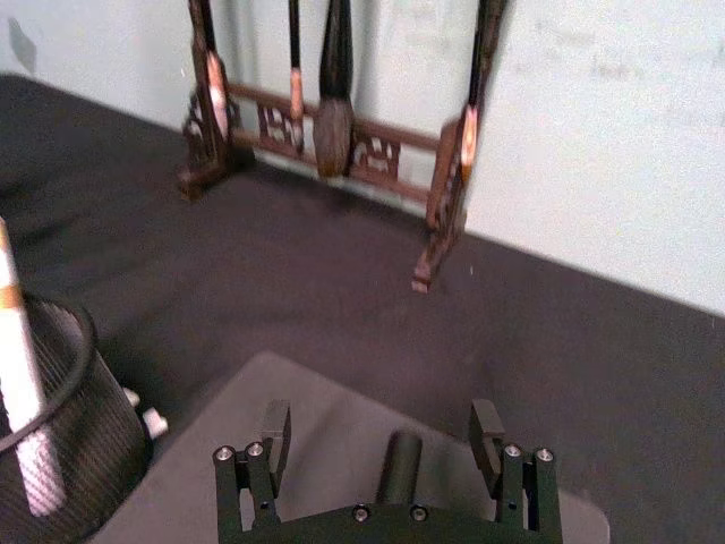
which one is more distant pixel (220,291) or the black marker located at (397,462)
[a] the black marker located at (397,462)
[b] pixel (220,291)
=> b
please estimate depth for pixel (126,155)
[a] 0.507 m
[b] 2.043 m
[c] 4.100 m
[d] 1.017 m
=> a
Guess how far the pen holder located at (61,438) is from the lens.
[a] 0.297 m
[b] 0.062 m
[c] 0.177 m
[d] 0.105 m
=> c
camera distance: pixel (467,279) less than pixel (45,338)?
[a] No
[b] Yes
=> a
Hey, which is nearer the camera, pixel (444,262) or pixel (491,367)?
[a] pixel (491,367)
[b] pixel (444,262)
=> a
